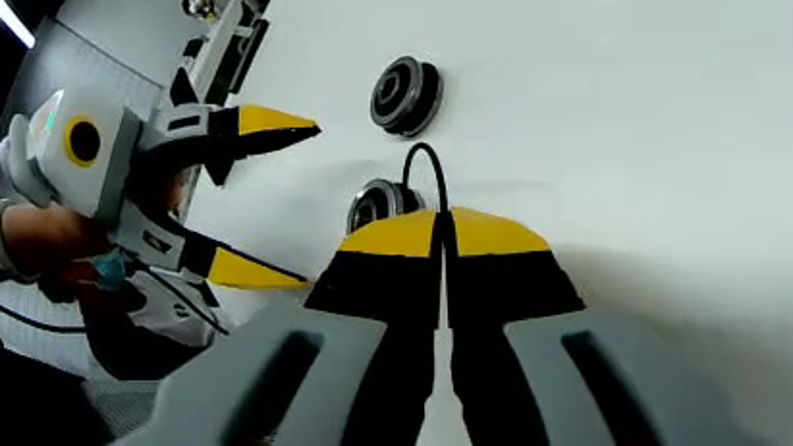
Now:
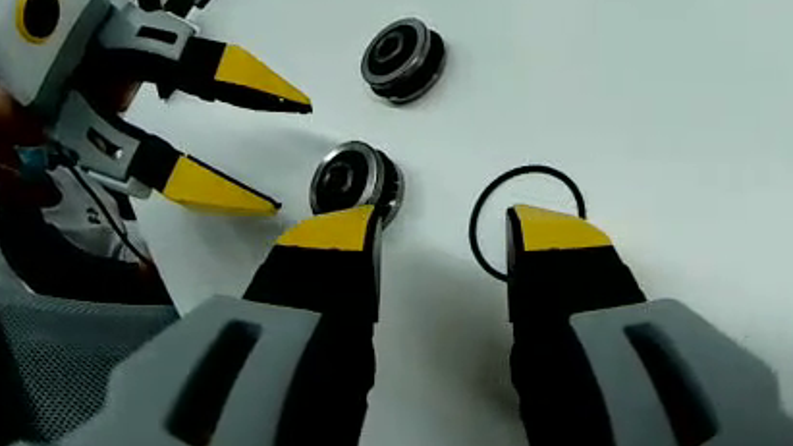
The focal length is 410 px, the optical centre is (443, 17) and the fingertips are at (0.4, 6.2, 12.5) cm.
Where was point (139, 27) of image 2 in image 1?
[169, 124]
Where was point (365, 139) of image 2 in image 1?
[384, 176]
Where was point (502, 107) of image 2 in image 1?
[496, 119]
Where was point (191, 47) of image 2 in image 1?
[213, 120]
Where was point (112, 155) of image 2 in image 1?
[166, 251]
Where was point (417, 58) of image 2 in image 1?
[414, 91]
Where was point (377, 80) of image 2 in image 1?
[383, 120]
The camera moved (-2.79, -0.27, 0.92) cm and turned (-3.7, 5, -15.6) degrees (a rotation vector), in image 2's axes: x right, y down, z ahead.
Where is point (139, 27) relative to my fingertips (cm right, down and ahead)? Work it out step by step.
Match in image 1: (169, 124)
Lens distortion: too large to triangulate
Depth by eye: about 16.8 cm
Right of the camera: about -15.6 cm
Down from the camera: about 0.5 cm
Offset = (right, down, depth) - fingertips = (-15.6, 0.5, 16.8) - (0.4, 6.2, 12.5) = (-16.0, -5.7, 4.3) cm
Would closing now pinch that exact spot? no
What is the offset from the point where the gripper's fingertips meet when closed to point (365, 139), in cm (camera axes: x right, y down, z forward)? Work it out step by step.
Match in image 1: (384, 176)
Lens distortion: small
Corrected for the turn = (384, 176) rotated by (3.7, -5, 15.6) degrees = (312, 123)
Shift in x = 312 - 365 = -53 px
Pixels from centre = 312 - 443 = -131 px
Depth = (focal length * move right - pixels from centre * move ahead) / shift = (410 * (-2.79) - (-131) * 0.92) / (-53) = (-1143.9 - (-120.52)) / (-53) = -1023.38 / (-53) = 19.3 cm
Right of the camera: about -3.8 cm
Down from the camera: about 6.0 cm
Offset = (right, down, depth) - fingertips = (-3.8, 6.0, 19.3) - (0.4, 6.2, 12.5) = (-4.2, -0.2, 6.8) cm
Would closing now pinch that exact spot? no
